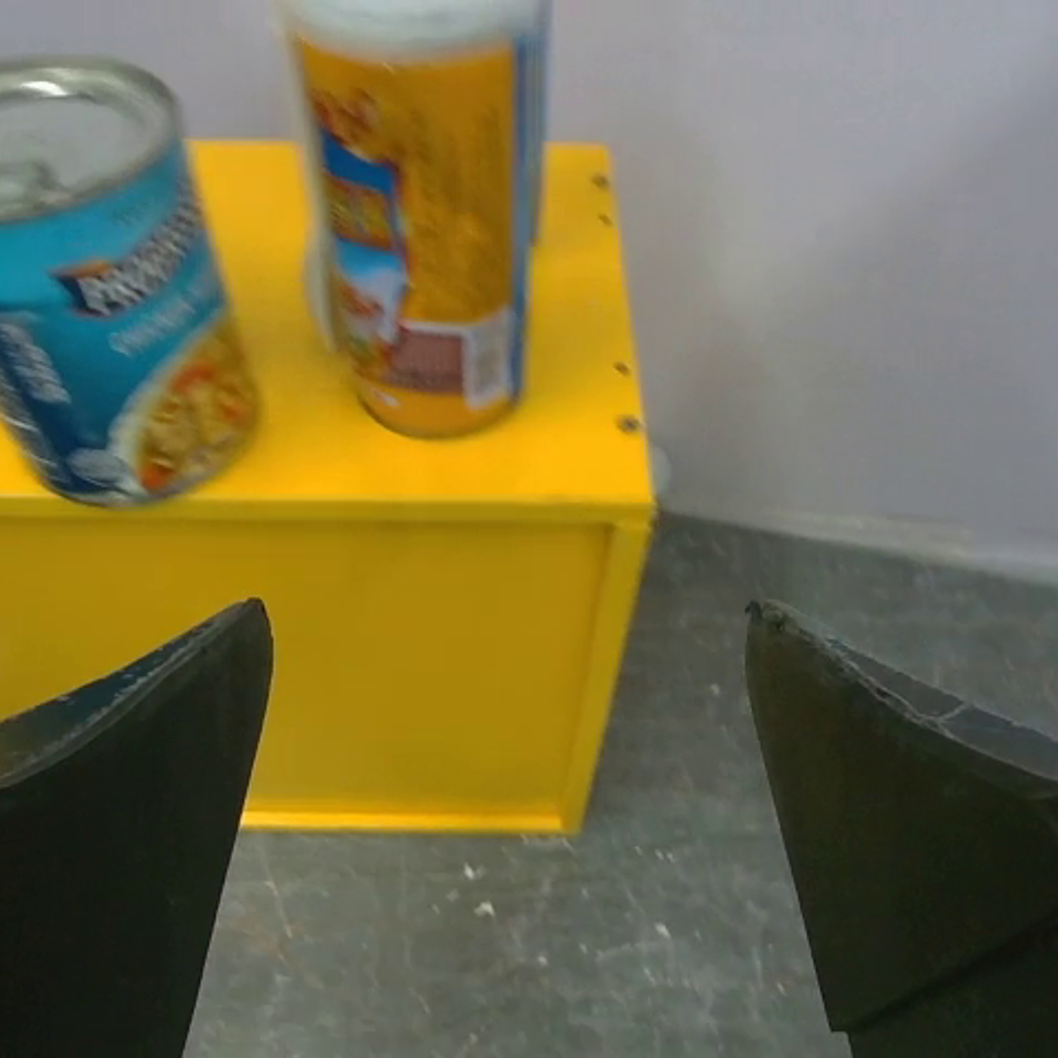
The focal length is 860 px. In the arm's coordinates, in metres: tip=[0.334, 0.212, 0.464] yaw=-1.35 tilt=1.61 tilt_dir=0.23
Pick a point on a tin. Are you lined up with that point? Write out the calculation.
Tin: at (27, 188)
Where the gripper would land if lowered straight down: below the picture
Gap right in the picture ≈ -0.123 m
Gap up in the picture ≈ 0.123 m
Picture right, in the arm's axes = (cos(yaw), sin(yaw)) = (cos(-1.35), sin(-1.35)) = (0.219, -0.976)
Picture up, in the arm's axes = (-sin(yaw), cos(yaw)) = (0.976, 0.219)
Move = gap right * picture right + gap up * picture up = -0.123 * (0.219, -0.976) + 0.123 * (0.976, 0.219) = (0.093, 0.147) m
Target = tip + move = (0.334, 0.212) + (0.093, 0.147) = (0.427, 0.359) m
Distance to move = sqrt(0.093^2 + 0.147^2) = 0.174 m
Lined up (within 0.02 m)? 0.174 >= 0.02, so no
